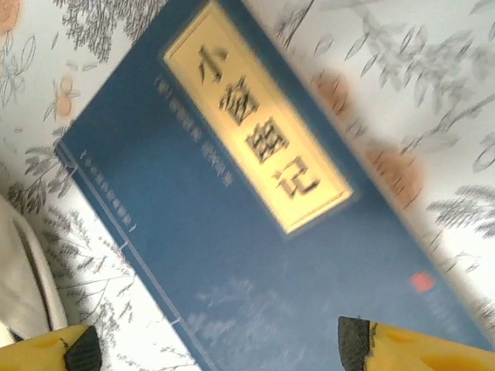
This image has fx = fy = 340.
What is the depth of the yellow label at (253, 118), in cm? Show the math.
Real span ≈ 9.2 cm
Edges: (188, 26), (321, 214)
Apparent span = sqrt((321 - 188)^2 + (214 - 26)^2) = 230 px
Depth = focal length * real span / apparent span = 340 * 9.2 / 230 = 13.6 cm
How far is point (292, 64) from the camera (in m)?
0.14
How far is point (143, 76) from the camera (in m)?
0.15
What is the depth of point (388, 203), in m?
0.12
